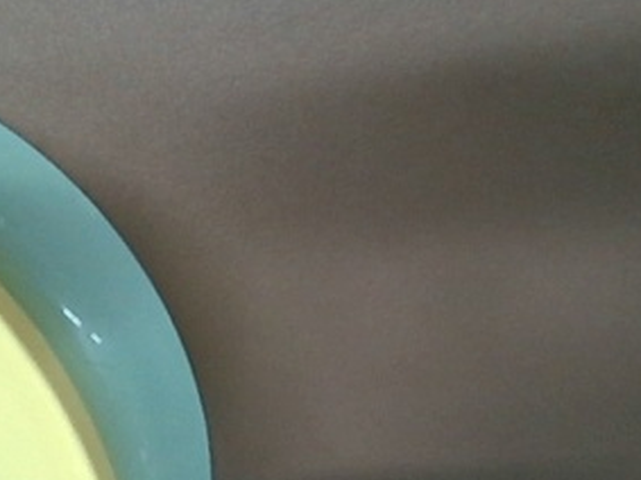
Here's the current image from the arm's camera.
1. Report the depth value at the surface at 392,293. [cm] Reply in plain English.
Somewhere near 17 cm.
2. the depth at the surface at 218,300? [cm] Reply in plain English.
It's about 18 cm away.
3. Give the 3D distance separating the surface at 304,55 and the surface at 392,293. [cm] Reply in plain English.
Roughly 5 cm.
